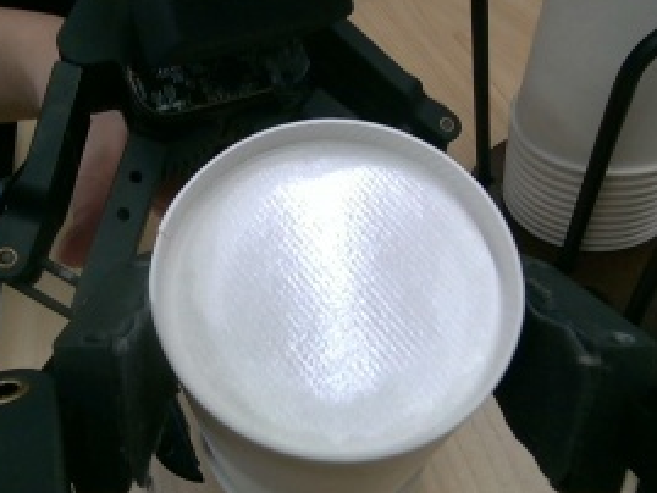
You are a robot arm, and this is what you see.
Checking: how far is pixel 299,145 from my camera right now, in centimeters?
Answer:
8.7 cm.
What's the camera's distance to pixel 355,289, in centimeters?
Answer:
7.9 cm.
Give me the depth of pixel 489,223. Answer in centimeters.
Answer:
8.4 cm.
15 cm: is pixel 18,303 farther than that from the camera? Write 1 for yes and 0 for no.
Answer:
1
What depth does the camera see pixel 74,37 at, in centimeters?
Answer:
13.1 cm.
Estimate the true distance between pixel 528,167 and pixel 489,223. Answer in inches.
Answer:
6.6 in.
